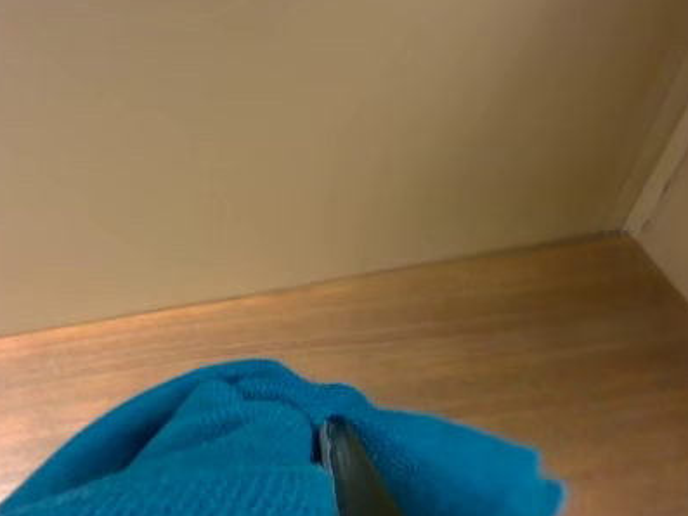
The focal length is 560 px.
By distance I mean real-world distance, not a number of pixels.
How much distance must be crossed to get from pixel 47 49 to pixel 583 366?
27.53 inches

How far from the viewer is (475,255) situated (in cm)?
85.8

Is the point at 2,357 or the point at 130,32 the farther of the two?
the point at 2,357

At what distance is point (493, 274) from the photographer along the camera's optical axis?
83.9 cm

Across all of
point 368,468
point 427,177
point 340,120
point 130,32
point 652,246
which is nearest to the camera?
point 368,468

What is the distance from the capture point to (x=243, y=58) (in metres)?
0.549

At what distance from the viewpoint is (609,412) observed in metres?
0.679

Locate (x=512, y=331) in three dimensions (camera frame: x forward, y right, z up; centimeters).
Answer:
(76.7, 22.1, -9.7)

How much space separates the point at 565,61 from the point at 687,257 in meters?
0.335

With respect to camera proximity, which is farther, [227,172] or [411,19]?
[227,172]

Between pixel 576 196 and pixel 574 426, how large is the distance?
1.031 feet

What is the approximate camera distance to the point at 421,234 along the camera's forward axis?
0.800 meters

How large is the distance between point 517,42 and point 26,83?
0.504m

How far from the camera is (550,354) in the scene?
0.738 m

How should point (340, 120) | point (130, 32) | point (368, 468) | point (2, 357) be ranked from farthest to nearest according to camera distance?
point (2, 357) → point (340, 120) → point (130, 32) → point (368, 468)

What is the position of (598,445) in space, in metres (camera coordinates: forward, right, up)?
(0.650, 0.281, -0.208)

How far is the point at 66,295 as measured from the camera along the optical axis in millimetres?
755

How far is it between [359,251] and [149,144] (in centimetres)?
33.0

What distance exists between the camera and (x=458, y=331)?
77.1cm

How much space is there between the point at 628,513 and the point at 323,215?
46.7cm

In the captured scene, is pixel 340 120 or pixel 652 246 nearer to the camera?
pixel 340 120

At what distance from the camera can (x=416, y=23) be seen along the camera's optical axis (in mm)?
559

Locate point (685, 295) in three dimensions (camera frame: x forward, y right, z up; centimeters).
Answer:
(79.3, 46.1, -4.9)
